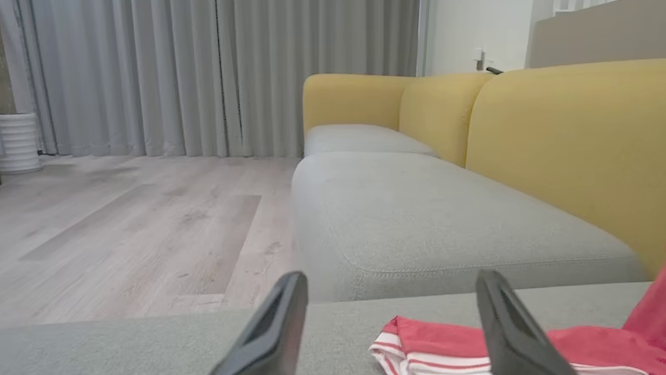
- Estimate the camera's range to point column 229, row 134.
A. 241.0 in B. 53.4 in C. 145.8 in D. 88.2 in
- C
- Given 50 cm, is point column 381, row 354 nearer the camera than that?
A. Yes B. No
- A
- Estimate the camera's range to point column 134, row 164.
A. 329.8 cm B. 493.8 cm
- A
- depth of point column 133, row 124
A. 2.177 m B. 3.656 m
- B
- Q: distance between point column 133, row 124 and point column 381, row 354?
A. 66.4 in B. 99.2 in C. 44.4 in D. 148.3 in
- D
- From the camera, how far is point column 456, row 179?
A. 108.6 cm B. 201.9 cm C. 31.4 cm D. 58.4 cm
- A
